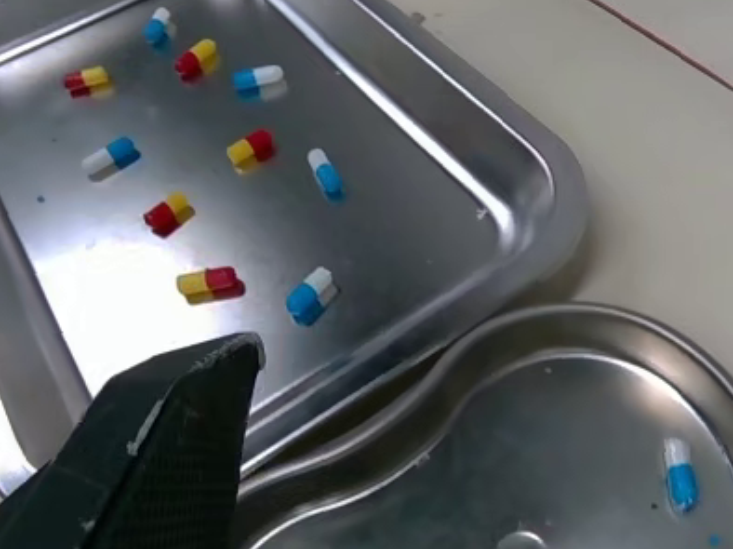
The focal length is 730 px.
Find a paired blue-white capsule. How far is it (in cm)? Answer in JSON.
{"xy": [679, 475], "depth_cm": 20.1}
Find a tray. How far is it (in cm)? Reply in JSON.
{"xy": [47, 276], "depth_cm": 27.4}
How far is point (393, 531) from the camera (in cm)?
20.4
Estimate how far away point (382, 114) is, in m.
0.31
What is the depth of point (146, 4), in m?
0.38
